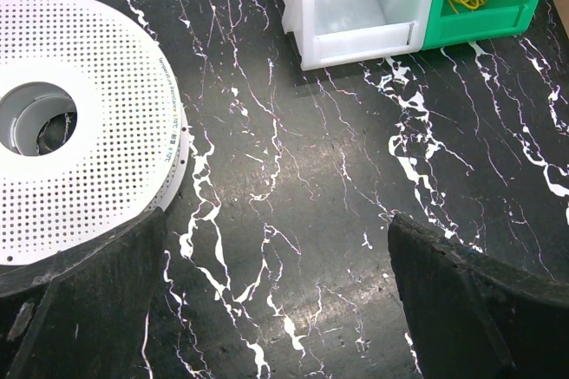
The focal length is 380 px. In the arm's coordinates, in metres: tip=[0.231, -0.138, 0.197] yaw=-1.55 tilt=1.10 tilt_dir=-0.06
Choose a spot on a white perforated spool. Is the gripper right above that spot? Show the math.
White perforated spool: at (15, 207)
Going straight down, the gripper lands at: (244, 239)
Offset right in the picture ≈ -0.155 m
Offset up in the picture ≈ 0.016 m
Picture right, in the arm's axes = (cos(yaw), sin(yaw)) = (cos(-1.55), sin(-1.55)) = (0.021, -1.000)
Picture up, in the arm's axes = (-sin(yaw), cos(yaw)) = (1.000, 0.021)
Move = offset right * picture right + offset up * picture up = -0.155 * (0.021, -1.000) + 0.016 * (1.000, 0.021) = (0.013, 0.155) m
Target = tip + move = (0.231, -0.138) + (0.013, 0.155) = (0.244, 0.017) m
Length of the move = sqrt(0.013^2 + 0.155^2) = 0.156 m
Lined up (within 0.02 m)? 0.156 >= 0.02, so no
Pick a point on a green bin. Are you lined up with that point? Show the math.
Green bin: at (500, 19)
Going straight down, the gripper lands at: (244, 239)
Offset right in the picture ≈ 0.242 m
Offset up in the picture ≈ 0.212 m
Picture right, in the arm's axes = (cos(yaw), sin(yaw)) = (cos(-1.55), sin(-1.55)) = (0.021, -1.000)
Picture up, in the arm's axes = (-sin(yaw), cos(yaw)) = (1.000, 0.021)
Move = offset right * picture right + offset up * picture up = 0.242 * (0.021, -1.000) + 0.212 * (1.000, 0.021) = (0.217, -0.238) m
Target = tip + move = (0.231, -0.138) + (0.217, -0.238) = (0.448, -0.376) m
Length of the move = sqrt(0.217^2 + (-0.238)^2) = 0.322 m
Lined up (within 0.02 m)? 0.322 >= 0.02, so no
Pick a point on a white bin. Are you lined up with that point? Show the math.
White bin: at (356, 3)
Going straight down, the gripper lands at: (244, 239)
Offset right in the picture ≈ 0.111 m
Offset up in the picture ≈ 0.242 m
Picture right, in the arm's axes = (cos(yaw), sin(yaw)) = (cos(-1.55), sin(-1.55)) = (0.021, -1.000)
Picture up, in the arm's axes = (-sin(yaw), cos(yaw)) = (1.000, 0.021)
Move = offset right * picture right + offset up * picture up = 0.111 * (0.021, -1.000) + 0.242 * (1.000, 0.021) = (0.244, -0.106) m
Target = tip + move = (0.231, -0.138) + (0.244, -0.106) = (0.475, -0.244) m
Length of the move = sqrt(0.244^2 + (-0.106)^2) = 0.266 m
Lined up (within 0.02 m)? 0.266 >= 0.02, so no
